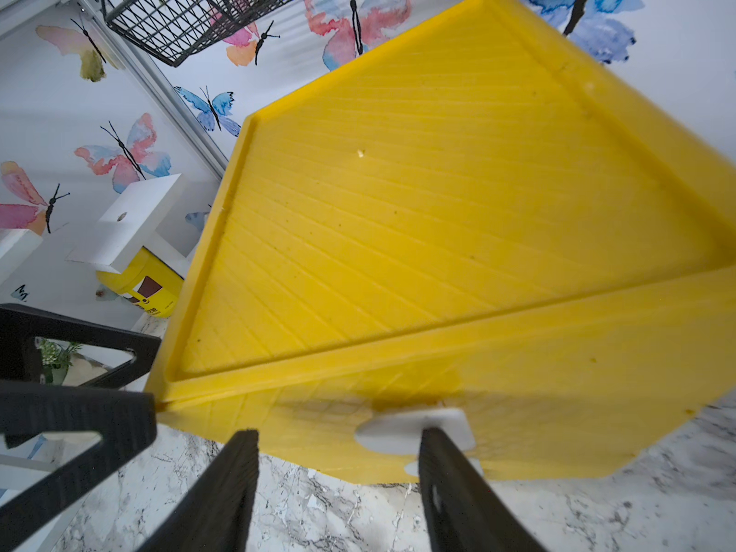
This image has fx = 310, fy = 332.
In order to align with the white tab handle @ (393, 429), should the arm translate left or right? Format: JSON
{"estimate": "right"}
